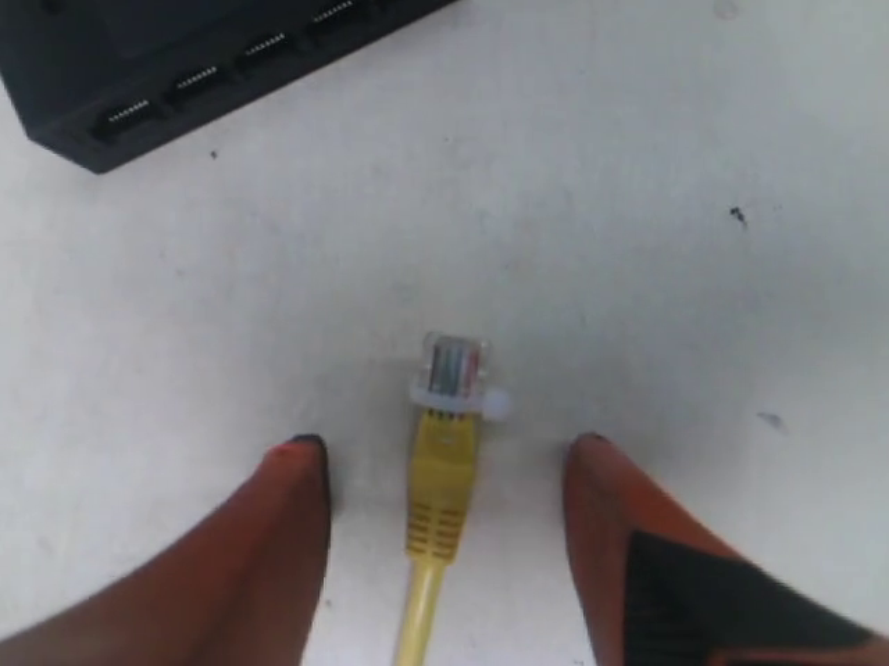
Q: Gripper aimed at the black network box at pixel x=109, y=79, within 0.04m?
A: no
Q: The black network box: how far in front of the fingers, along the direction the hand points in metres? Reply in plain English.
A: The black network box lies ahead of the gripper tips, along the gripper axis, by 0.019m.
